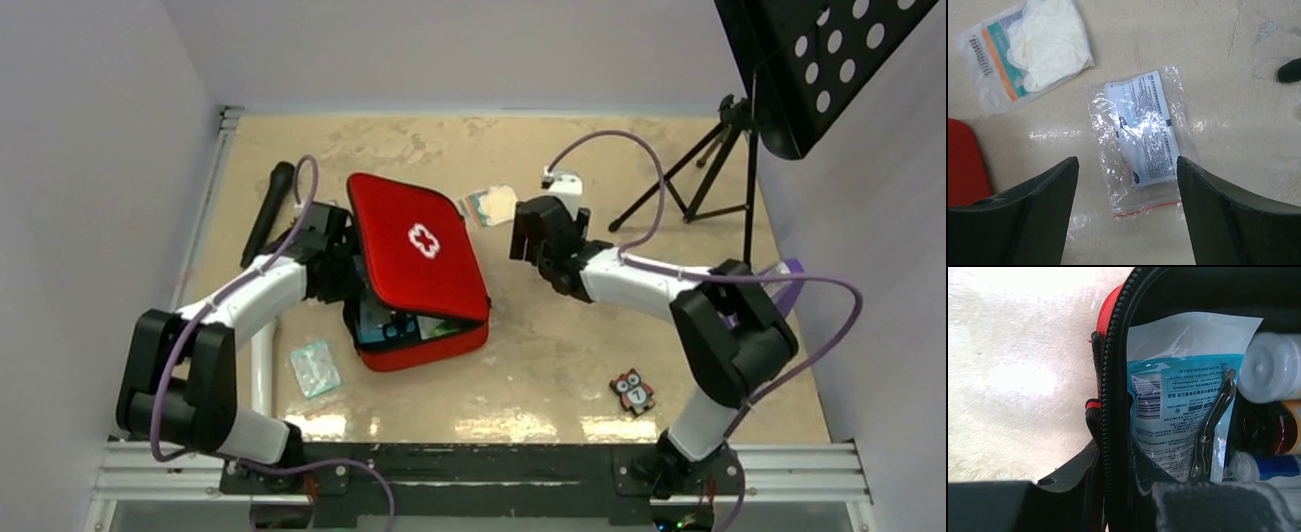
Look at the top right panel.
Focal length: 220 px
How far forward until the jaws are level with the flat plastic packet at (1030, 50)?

11.8 cm

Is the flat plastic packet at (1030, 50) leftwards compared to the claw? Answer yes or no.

Yes

